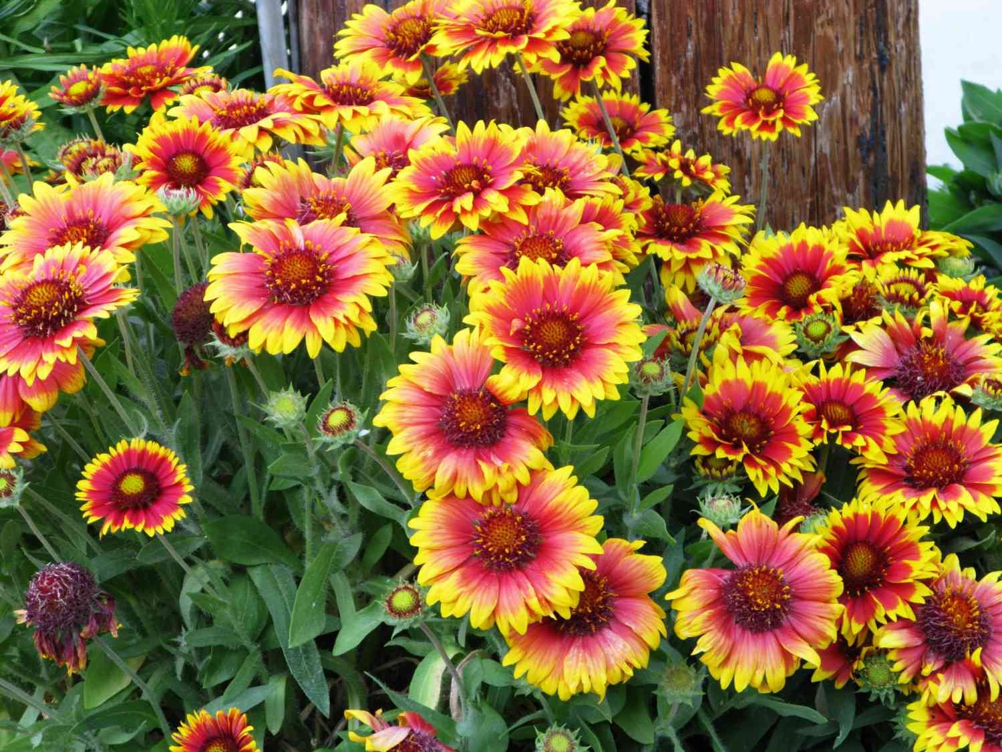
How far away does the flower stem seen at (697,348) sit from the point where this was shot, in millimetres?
674 millimeters

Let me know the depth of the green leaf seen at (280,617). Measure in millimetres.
671 millimeters

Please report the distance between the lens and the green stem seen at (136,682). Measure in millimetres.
661 millimeters

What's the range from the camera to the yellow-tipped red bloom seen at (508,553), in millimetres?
577 millimeters

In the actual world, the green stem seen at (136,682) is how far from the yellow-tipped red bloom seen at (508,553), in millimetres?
189 millimeters

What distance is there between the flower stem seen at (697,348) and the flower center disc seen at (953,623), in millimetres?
155 millimeters

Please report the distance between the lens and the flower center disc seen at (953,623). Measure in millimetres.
630 millimeters

